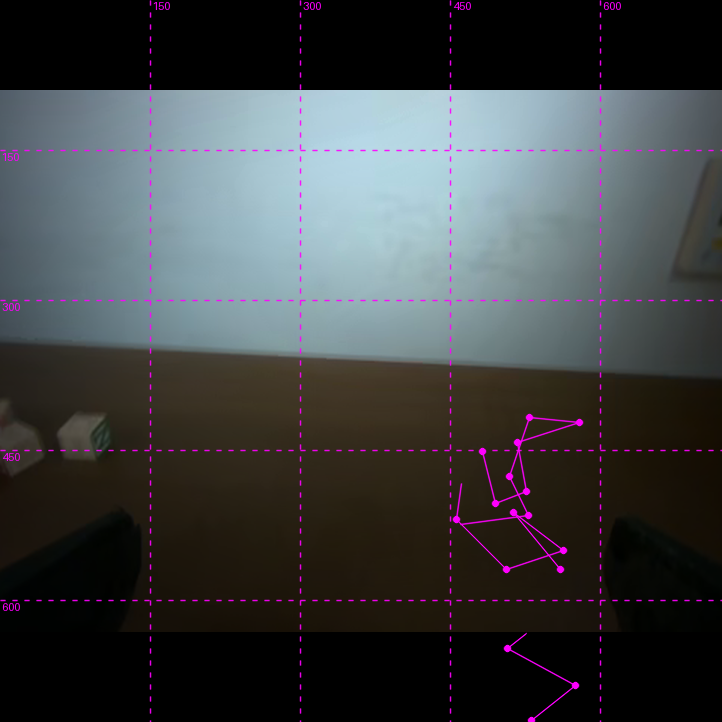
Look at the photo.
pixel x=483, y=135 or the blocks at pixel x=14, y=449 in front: blocks at pixel x=14, y=449
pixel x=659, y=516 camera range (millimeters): 403
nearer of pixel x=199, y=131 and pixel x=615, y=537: pixel x=615, y=537
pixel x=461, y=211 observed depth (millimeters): 548
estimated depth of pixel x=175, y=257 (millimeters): 600
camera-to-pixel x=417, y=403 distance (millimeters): 554
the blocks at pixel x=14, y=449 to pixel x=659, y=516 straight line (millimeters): 555
